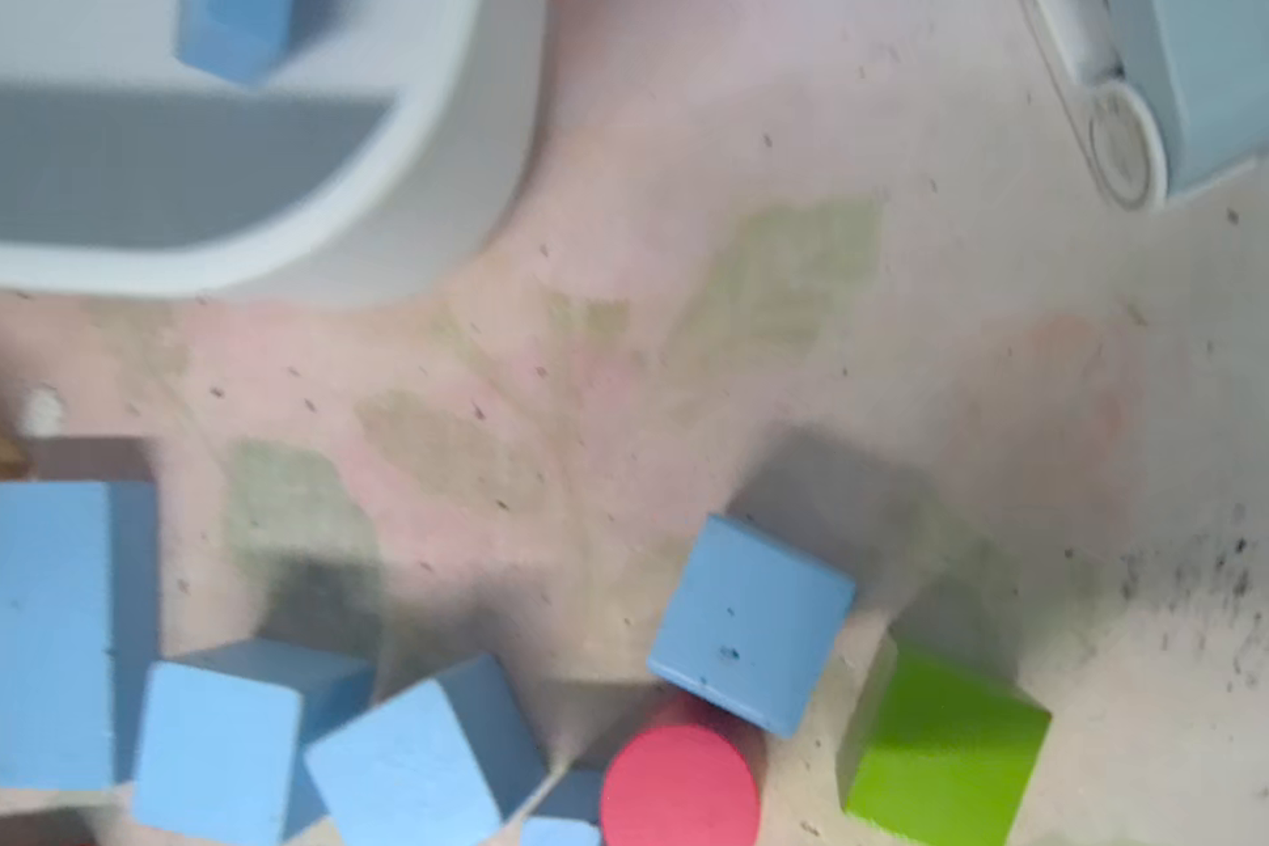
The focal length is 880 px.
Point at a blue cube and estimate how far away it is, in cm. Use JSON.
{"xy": [760, 604], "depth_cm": 16.1}
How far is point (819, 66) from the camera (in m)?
0.188
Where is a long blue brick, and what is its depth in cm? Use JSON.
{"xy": [70, 538], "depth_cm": 18.3}
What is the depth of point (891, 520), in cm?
18.9
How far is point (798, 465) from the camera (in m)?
0.190
